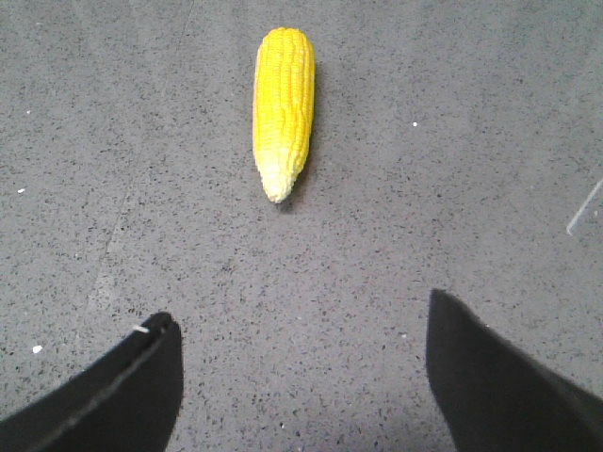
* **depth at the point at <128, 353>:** 0.09 m
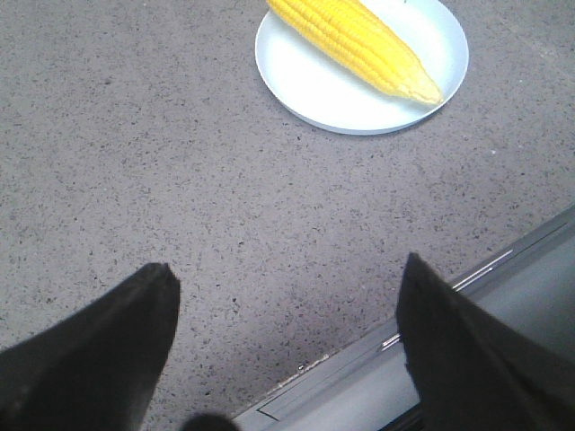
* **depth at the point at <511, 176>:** 0.34 m
